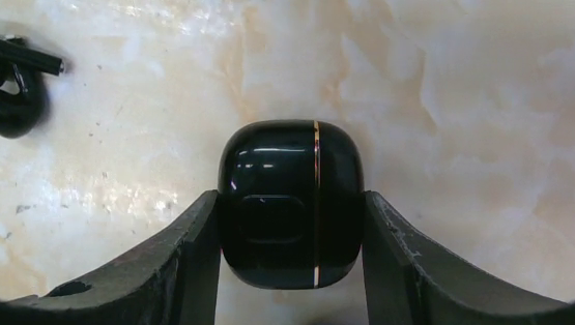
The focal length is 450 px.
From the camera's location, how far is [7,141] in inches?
6.00

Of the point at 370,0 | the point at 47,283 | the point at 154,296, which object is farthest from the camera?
the point at 47,283

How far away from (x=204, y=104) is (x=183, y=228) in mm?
54

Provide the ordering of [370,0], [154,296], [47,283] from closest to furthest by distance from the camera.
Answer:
[154,296] → [370,0] → [47,283]

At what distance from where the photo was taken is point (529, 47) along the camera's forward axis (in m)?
0.147

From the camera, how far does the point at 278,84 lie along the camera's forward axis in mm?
149

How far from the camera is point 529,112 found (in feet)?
0.501

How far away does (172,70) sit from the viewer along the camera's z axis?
0.148m

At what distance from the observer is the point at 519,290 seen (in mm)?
73

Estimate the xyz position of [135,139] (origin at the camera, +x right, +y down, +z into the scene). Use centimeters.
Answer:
(-5.1, -0.8, 15.3)

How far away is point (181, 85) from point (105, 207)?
5.1 cm

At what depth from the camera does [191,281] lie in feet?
0.308

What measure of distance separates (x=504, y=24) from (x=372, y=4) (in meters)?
0.046

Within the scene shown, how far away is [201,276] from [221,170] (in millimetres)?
39

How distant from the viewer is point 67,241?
0.161 m

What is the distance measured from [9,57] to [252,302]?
11.4 centimetres

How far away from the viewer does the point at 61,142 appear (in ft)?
0.501

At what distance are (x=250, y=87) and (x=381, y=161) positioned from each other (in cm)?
5.2

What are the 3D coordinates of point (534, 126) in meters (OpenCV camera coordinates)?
(0.088, -0.013, 0.154)

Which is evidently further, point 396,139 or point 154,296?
point 396,139

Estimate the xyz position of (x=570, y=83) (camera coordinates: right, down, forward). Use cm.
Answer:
(9.9, -2.8, 15.0)
